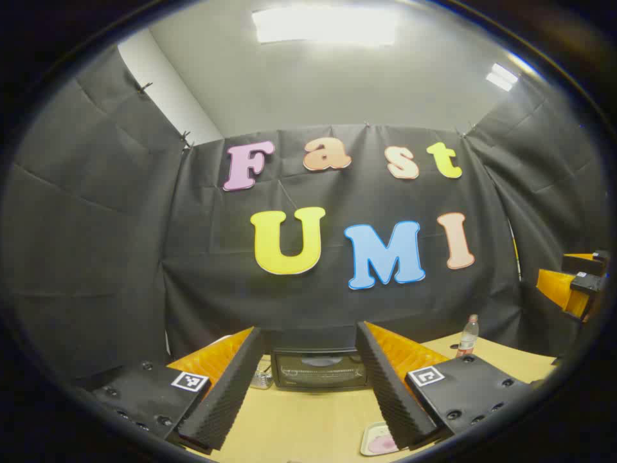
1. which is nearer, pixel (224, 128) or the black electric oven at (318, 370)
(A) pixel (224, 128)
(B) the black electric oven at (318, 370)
B
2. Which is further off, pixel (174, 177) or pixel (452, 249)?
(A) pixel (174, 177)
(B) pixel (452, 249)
A
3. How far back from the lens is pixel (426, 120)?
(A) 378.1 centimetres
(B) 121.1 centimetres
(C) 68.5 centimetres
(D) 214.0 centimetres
D
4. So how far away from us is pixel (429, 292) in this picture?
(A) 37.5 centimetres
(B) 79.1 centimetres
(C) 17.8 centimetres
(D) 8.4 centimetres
B
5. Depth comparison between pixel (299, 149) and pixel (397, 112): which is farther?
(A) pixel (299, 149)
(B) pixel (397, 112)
B
